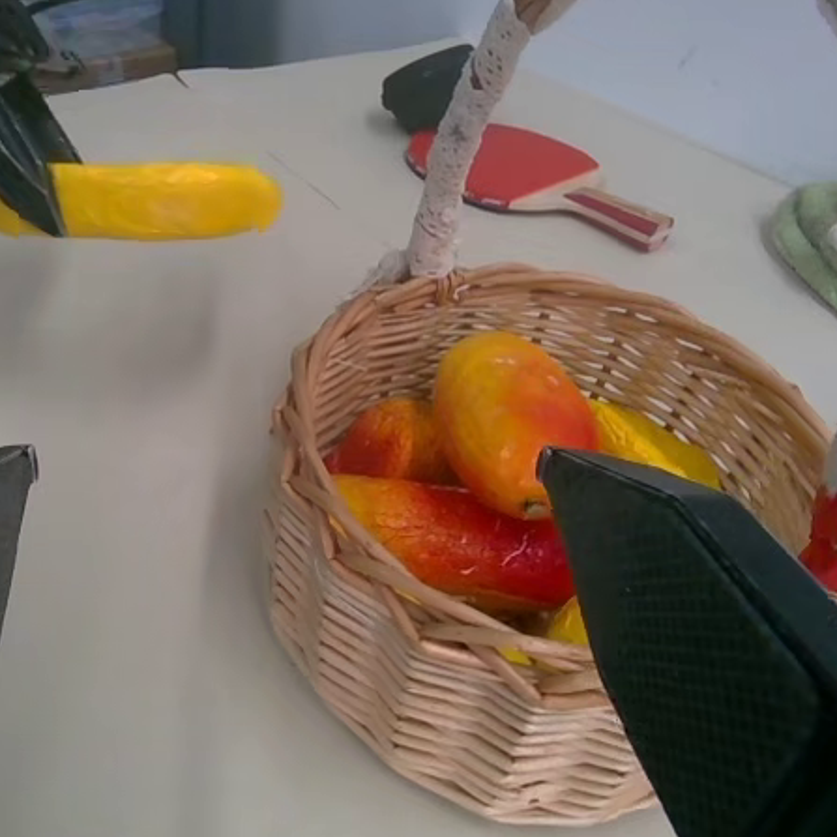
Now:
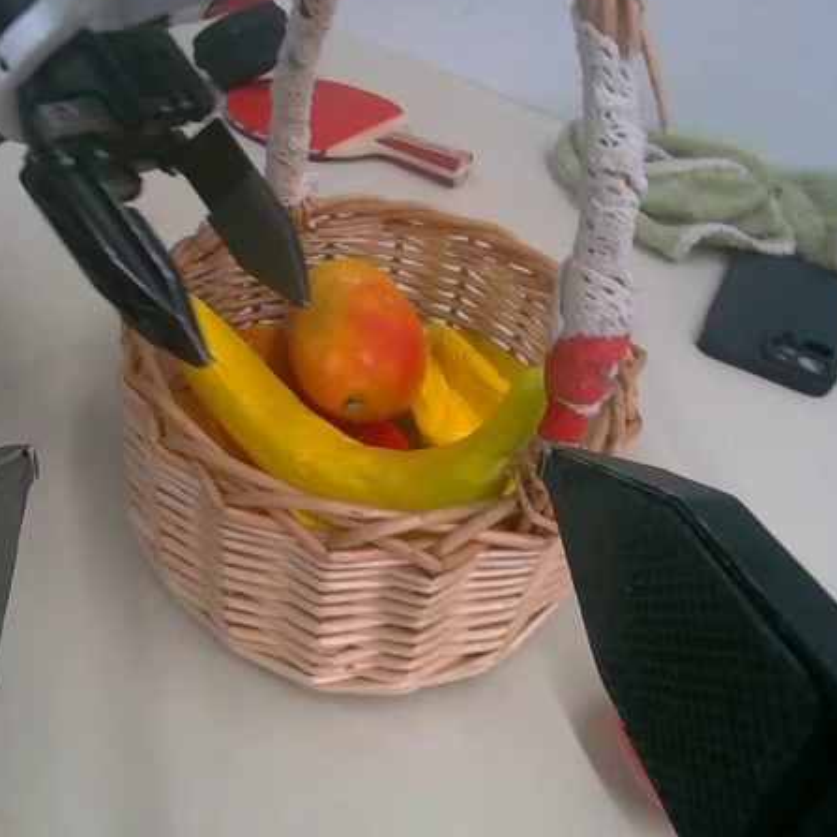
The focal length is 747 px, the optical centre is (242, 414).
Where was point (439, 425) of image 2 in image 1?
hidden
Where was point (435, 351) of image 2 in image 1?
[587, 426]
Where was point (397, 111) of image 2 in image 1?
[592, 165]
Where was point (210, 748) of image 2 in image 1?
[283, 807]
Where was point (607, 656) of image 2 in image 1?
on the gripper
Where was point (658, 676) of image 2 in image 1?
on the gripper
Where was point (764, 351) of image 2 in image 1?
out of view
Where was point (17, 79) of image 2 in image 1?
moved
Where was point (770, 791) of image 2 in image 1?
on the gripper
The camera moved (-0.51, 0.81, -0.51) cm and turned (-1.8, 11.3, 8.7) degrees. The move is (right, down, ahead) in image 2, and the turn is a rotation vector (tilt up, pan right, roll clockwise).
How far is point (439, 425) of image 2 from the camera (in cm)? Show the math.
Same point in image 1: hidden, so can't triangulate
Depth ≈ 31.6 cm
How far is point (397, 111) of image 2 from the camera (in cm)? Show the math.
Same point in image 1: (592, 165)
Lens distortion: small
Corrected for the turn = (592, 165) rotated by (1.8, -11.3, -8.7) degrees = (389, 119)
Shift in x = 389 − 397 = -8 px, too small to triangulate
Depth ≈ 67.6 cm
